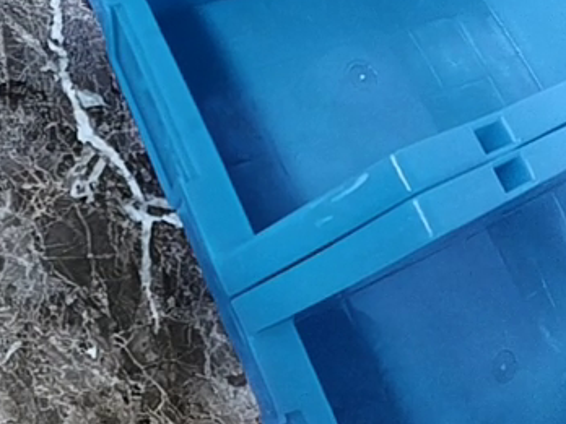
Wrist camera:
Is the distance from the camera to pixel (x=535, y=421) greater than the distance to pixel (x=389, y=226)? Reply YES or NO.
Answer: YES
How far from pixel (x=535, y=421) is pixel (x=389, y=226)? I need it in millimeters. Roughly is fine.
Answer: 171 millimeters
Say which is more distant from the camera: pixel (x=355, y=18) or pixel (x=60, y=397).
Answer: pixel (x=355, y=18)
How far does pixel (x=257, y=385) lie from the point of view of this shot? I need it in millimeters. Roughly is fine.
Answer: 174 millimeters
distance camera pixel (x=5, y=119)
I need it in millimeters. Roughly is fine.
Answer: 219 millimeters
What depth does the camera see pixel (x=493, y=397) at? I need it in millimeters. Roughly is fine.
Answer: 232 millimeters
